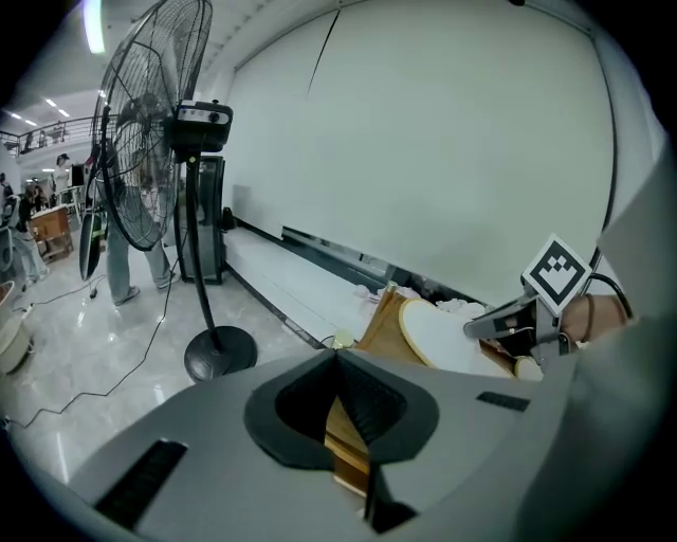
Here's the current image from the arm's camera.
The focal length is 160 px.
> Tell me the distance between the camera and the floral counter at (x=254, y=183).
floral counter not found
> Depth of the spot at (x=258, y=142) from the viewer?
101.7 centimeters
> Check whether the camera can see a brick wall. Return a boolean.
false
> Find a wall. Give the pixel, then the depth in centimetres.
(x=423, y=147), 51.6 centimeters
> Determine the additional camera distance of the spot at (x=390, y=253) over the spot at (x=299, y=373).
66.7 centimeters
